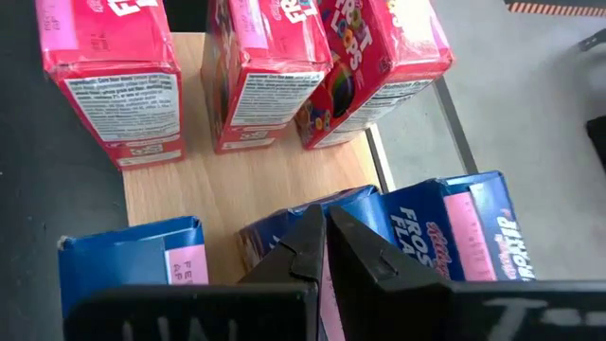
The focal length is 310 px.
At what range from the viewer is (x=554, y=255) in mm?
1524

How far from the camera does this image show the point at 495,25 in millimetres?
1871

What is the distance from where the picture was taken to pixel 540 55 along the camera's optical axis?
1.936 meters

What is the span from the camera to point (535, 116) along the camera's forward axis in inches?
69.12

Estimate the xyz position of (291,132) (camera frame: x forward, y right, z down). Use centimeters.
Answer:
(25.5, -0.8, -3.0)

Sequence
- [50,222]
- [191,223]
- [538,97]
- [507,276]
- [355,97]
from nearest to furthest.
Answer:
[191,223] < [507,276] < [355,97] < [50,222] < [538,97]

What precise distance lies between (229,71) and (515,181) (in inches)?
71.70

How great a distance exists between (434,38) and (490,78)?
1902mm

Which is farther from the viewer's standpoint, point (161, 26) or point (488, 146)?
point (488, 146)

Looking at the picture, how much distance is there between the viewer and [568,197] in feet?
5.470

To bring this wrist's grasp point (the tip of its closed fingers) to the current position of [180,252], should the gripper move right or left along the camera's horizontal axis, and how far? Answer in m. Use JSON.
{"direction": "left", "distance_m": 0.048}

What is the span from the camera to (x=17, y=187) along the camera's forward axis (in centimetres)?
22.4

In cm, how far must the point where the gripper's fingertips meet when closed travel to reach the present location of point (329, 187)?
14.5

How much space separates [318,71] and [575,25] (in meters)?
2.964

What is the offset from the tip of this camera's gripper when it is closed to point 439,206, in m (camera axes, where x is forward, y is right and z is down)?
(0.029, 0.052, -0.002)

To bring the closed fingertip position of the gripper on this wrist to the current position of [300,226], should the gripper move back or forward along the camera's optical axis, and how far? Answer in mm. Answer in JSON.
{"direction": "back", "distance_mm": 23}

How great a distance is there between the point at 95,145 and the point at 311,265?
25.2 centimetres

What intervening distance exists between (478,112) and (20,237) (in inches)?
72.19

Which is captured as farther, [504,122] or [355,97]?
[504,122]

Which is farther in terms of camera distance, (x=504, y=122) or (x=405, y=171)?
(x=504, y=122)

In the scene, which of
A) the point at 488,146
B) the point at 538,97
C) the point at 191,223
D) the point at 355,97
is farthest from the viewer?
the point at 538,97

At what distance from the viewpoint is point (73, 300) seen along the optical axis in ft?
0.278

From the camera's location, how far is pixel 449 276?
5.46 inches

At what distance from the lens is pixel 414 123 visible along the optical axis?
4.772 ft

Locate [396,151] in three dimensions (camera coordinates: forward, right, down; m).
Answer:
(1.379, 0.424, -0.079)

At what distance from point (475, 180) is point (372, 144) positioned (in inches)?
7.13

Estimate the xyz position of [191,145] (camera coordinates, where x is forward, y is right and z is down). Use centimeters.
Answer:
(22.7, -8.1, -1.7)
